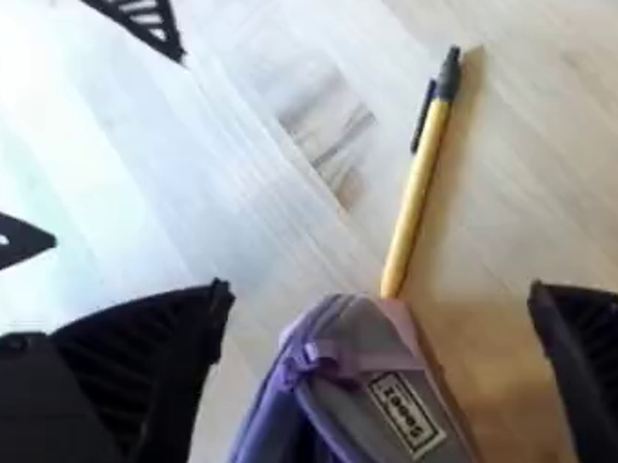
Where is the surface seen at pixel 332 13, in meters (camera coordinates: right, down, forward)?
(0.015, -0.131, 0.403)

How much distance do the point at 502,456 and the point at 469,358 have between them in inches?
1.94

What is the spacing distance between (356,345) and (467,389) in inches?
2.93

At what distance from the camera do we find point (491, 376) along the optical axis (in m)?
0.322

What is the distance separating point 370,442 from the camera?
0.870 feet

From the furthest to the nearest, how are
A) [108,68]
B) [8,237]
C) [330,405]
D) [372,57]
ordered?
[108,68], [372,57], [8,237], [330,405]

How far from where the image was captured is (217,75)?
417 millimetres

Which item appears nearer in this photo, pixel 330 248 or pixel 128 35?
pixel 330 248

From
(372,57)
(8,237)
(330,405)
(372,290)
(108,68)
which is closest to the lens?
(330,405)

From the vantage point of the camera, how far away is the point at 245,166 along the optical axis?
39.6 cm

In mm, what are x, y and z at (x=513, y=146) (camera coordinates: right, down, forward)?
(109, -45, 348)

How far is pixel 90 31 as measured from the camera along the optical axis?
0.456 meters

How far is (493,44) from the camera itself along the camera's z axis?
1.203 feet

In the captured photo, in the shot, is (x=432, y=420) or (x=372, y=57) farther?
(x=372, y=57)

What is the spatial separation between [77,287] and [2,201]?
0.083m

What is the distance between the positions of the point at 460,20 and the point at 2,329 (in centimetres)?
32.7

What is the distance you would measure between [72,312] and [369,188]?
0.627ft

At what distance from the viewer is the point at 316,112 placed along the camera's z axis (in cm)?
39.0

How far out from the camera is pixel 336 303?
30.7 centimetres

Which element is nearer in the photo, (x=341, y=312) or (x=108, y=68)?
(x=341, y=312)

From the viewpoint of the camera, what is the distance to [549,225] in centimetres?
33.1

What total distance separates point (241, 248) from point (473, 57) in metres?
0.169

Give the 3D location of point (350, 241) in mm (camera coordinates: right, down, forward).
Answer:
(23, 6, 363)
